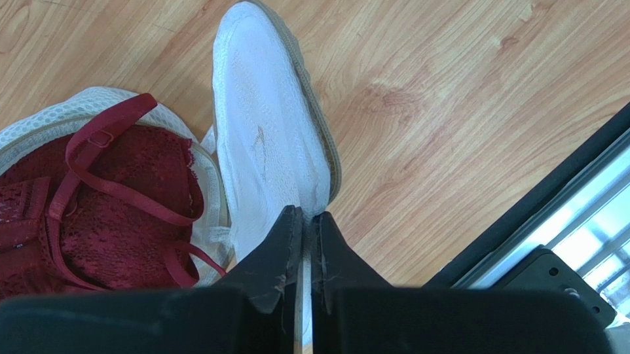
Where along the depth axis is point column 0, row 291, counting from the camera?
218 millimeters

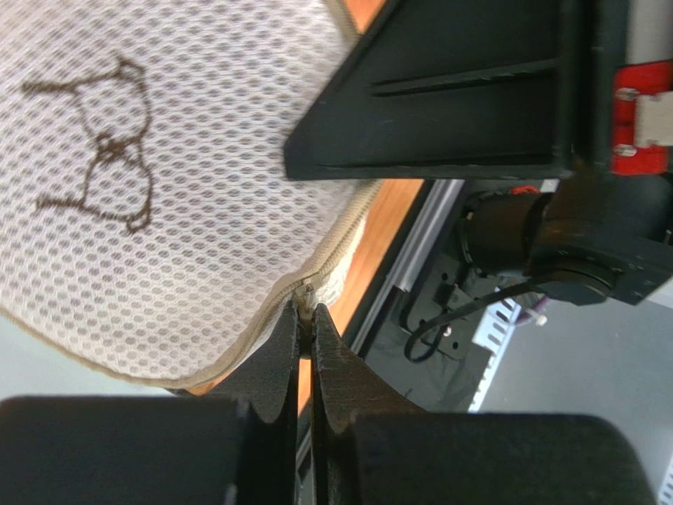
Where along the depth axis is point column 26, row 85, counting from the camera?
139 millimeters

